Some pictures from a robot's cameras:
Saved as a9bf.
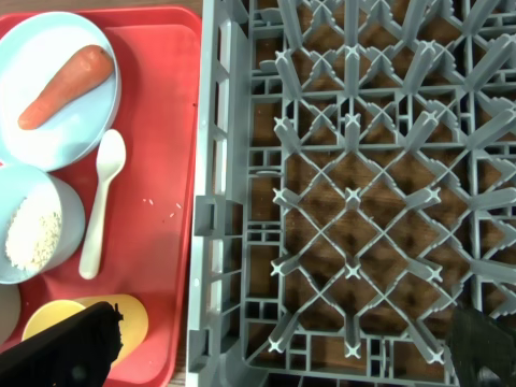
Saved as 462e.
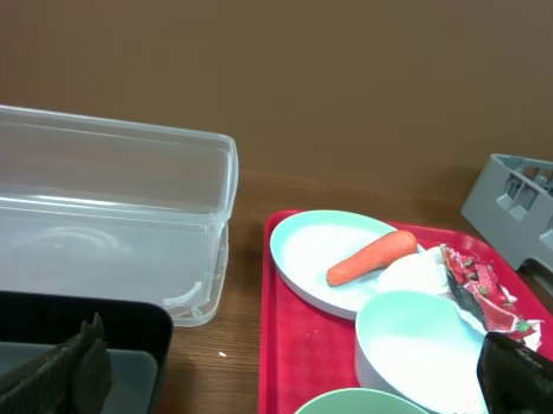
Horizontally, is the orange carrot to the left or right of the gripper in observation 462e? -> Right.
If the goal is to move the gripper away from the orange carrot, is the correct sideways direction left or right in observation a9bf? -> Right.
